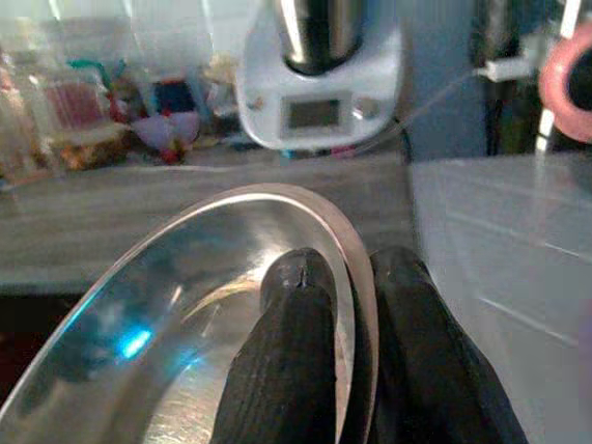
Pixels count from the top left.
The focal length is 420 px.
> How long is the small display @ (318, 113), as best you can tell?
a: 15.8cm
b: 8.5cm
b
